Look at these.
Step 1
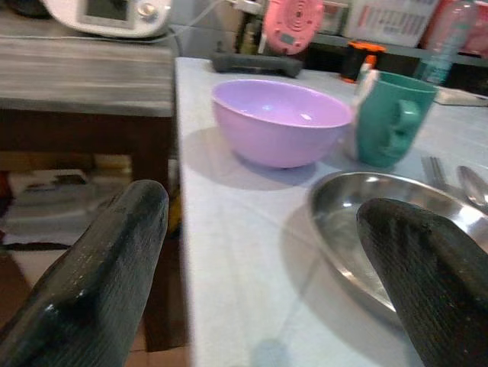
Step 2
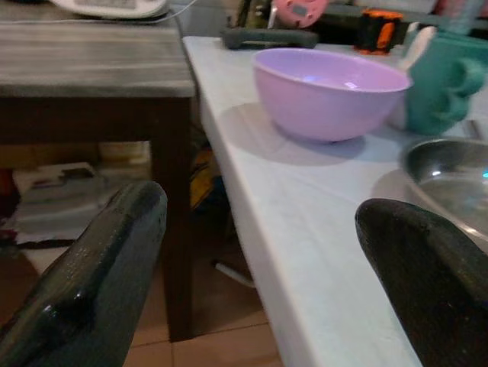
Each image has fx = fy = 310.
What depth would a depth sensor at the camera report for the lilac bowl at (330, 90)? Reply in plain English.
Along the camera's viewing axis, the lilac bowl at (330, 90) is 8.9 inches out.
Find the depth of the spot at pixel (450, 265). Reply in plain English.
The camera depth at the spot at pixel (450, 265) is 2.5 inches.
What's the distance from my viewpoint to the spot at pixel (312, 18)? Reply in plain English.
The depth of the spot at pixel (312, 18) is 26.2 inches.
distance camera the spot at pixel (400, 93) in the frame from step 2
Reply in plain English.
The depth of the spot at pixel (400, 93) in the frame from step 2 is 9.4 inches.
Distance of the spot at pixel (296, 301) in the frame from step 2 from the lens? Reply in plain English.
Relative to the camera, the spot at pixel (296, 301) in the frame from step 2 sits at a depth of 5.9 inches.
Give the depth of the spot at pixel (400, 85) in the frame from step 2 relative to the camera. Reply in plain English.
The spot at pixel (400, 85) in the frame from step 2 appears at a camera distance of 10.8 inches.
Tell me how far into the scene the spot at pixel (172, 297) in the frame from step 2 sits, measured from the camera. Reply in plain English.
The range from the camera to the spot at pixel (172, 297) in the frame from step 2 is 28.6 inches.
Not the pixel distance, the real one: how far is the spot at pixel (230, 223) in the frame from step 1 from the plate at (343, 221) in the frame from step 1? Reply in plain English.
Measured in 3D, the distance from the spot at pixel (230, 223) in the frame from step 1 to the plate at (343, 221) in the frame from step 1 is 3.6 inches.
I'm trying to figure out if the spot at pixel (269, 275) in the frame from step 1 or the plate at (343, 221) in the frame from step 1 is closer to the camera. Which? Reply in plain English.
Looking at the spot at pixel (269, 275) in the frame from step 1 and the plate at (343, 221) in the frame from step 1, what sits nearer the lens is the spot at pixel (269, 275) in the frame from step 1.
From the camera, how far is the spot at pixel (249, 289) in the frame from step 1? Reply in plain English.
The photo places the spot at pixel (249, 289) in the frame from step 1 at a depth of 7.4 inches.
